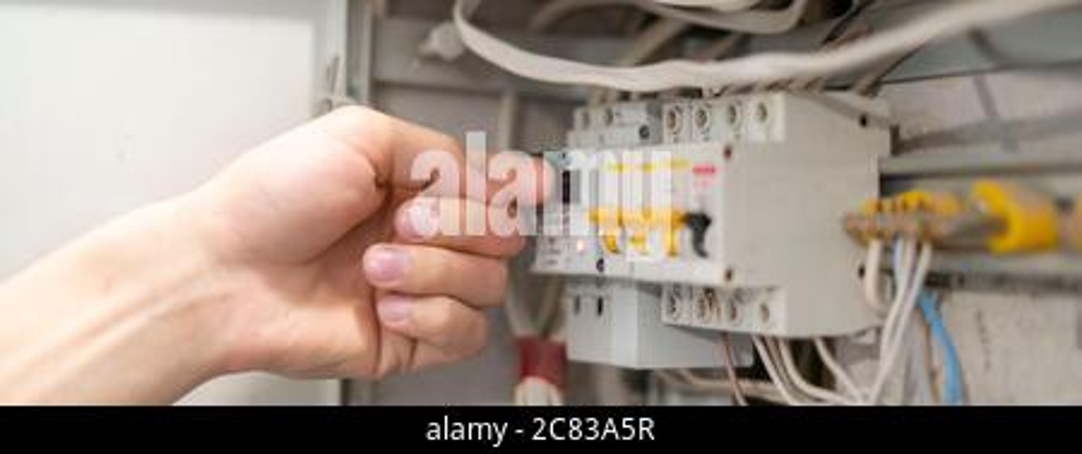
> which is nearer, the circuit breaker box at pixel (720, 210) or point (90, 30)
The circuit breaker box at pixel (720, 210).
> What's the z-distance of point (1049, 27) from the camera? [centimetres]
About 49.0 cm.
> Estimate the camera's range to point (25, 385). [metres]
About 0.493 m.
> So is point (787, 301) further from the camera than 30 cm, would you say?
Yes.
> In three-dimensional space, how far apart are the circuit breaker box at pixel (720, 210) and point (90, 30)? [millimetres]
About 254 mm.
